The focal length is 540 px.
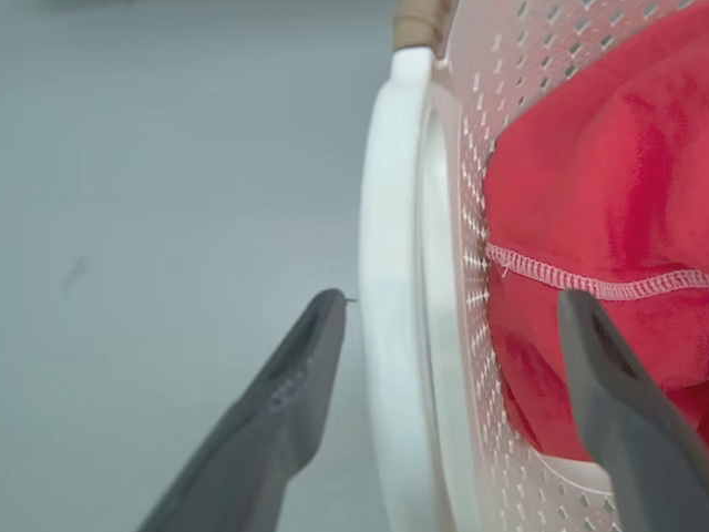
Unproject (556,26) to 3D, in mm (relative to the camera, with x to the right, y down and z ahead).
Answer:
(59, -70, 153)

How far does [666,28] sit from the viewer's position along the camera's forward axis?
0.496ft

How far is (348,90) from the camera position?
0.261 metres

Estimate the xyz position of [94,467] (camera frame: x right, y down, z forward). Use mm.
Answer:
(-110, 87, 249)

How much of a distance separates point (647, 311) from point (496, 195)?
0.181 ft

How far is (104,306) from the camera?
0.263 meters

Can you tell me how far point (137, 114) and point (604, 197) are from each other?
21.9cm

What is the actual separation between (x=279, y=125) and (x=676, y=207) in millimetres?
185

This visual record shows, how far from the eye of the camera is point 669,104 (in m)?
0.135

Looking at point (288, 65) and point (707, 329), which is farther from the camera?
point (288, 65)

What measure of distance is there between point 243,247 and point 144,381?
7.2 cm

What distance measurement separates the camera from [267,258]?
0.839ft

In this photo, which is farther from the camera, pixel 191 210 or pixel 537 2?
pixel 191 210

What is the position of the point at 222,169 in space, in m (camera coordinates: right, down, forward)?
(-0.059, -0.044, 0.267)

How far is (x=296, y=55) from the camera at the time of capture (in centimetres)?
26.8

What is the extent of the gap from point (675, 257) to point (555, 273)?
0.032m

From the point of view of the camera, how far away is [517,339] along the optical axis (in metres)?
0.159

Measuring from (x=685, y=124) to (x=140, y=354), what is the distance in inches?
9.09

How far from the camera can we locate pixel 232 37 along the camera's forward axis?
273 mm

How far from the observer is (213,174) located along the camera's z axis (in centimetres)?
26.7

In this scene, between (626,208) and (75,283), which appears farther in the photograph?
(75,283)
